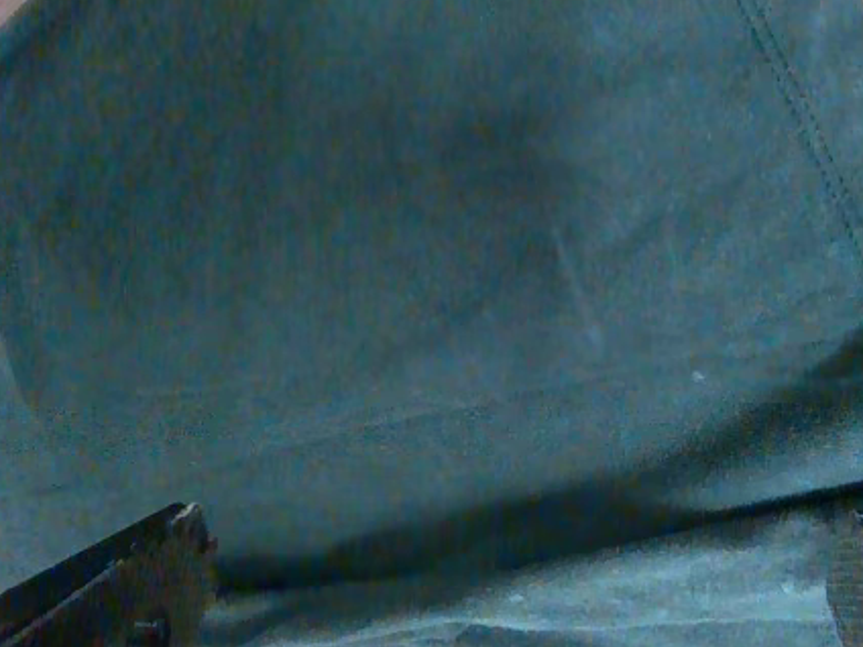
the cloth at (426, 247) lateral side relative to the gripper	Left.
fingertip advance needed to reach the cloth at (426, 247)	12.7 cm.
